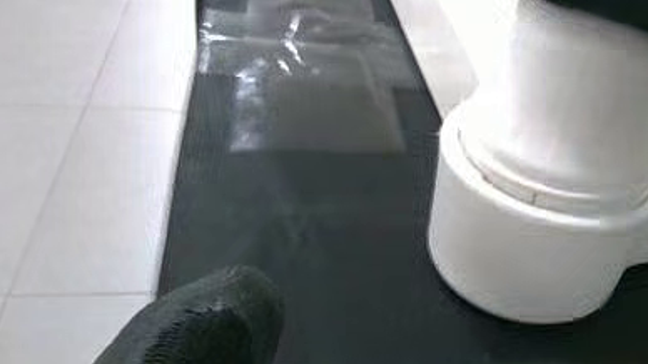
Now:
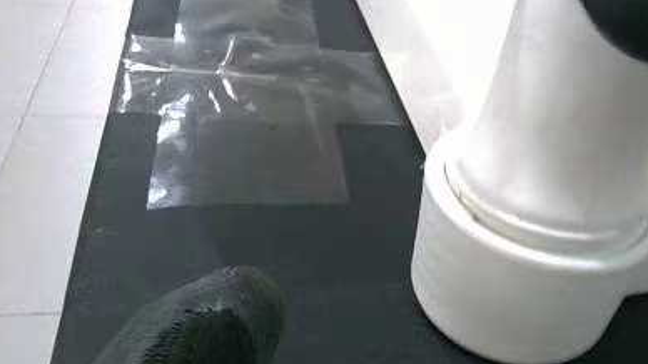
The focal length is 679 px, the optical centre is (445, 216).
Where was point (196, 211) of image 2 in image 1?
[272, 154]
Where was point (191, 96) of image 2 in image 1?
[263, 61]
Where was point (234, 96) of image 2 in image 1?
[301, 61]
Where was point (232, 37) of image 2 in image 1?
[296, 12]
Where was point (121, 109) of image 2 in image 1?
[204, 71]
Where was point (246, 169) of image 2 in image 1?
[314, 122]
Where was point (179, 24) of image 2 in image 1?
[249, 0]
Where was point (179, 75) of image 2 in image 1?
[252, 44]
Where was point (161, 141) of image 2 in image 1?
[240, 97]
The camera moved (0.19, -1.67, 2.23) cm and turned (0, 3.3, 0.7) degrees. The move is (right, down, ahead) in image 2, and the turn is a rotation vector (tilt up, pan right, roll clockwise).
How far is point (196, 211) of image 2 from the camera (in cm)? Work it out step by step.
Same point in image 1: (272, 154)
Lens distortion: small
Corrected for the turn = (272, 154) rotated by (0, -3.3, -0.7) degrees = (229, 155)
Disparity in y = 155 - 211 = -56 px
Pixels from centre = 155 - 216 = -61 px
Depth = (focal length · move down - pixels from centre · move ahead) / disparity = (679 · (-1.67) - (-61) · 2.23) / (-56) = (-1133.93 - (-136.03)) / (-56) = -997.9 / (-56) = 17.8 cm
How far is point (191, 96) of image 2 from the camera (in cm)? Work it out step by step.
Same point in image 1: (263, 61)
Lens distortion: small
Corrected for the turn = (263, 61) rotated by (0, -3.3, -0.7) degrees = (218, 61)
Disparity in y = 61 - 96 = -35 px
Pixels from centre = 61 - 216 = -155 px
Depth = (focal length · move down - pixels from centre · move ahead) / disparity = (679 · (-1.67) - (-155) · 2.23) / (-35) = (-1133.93 - (-345.65)) / (-35) = -788.28 / (-35) = 22.5 cm
